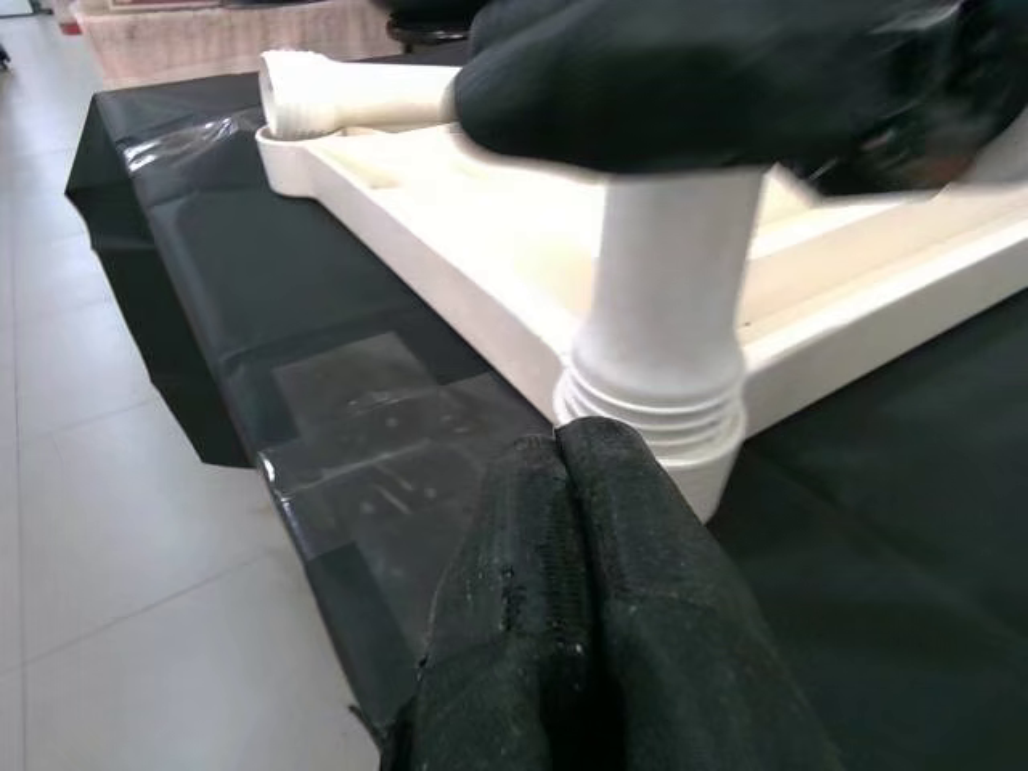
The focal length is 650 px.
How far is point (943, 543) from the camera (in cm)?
21.3
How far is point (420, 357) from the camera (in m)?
0.293
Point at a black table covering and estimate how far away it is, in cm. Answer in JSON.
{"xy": [872, 522], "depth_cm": 21.9}
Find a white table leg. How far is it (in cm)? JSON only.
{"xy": [659, 365], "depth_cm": 16.5}
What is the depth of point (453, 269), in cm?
26.9
